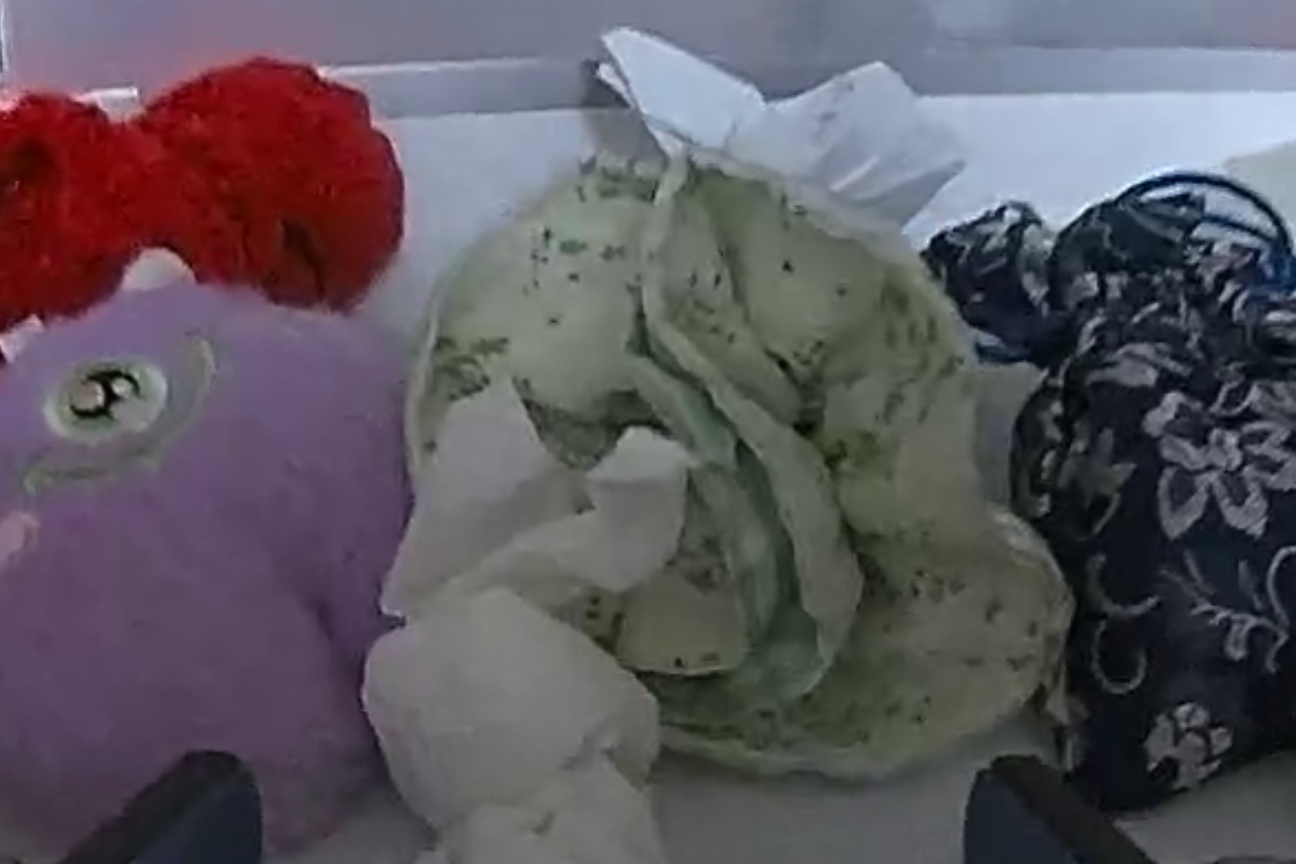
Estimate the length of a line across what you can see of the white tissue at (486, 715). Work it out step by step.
True size ≈ 3.2 cm
Opposite edges: (365, 713), (657, 719)
Size in the image = √((657 - 365)² + (719 - 713)²) = 292 px
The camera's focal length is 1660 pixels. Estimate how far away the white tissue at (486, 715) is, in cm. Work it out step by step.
Distance = focal length × true size / size in the image = 1660 × 3.2 / 292 = 18.2 cm
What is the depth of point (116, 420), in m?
0.191
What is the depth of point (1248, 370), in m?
0.211
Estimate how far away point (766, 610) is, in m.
0.189
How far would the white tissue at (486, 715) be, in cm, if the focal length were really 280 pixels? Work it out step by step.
Distance = focal length × true size / size in the image = 280 × 3.2 / 292 = 3.1 cm
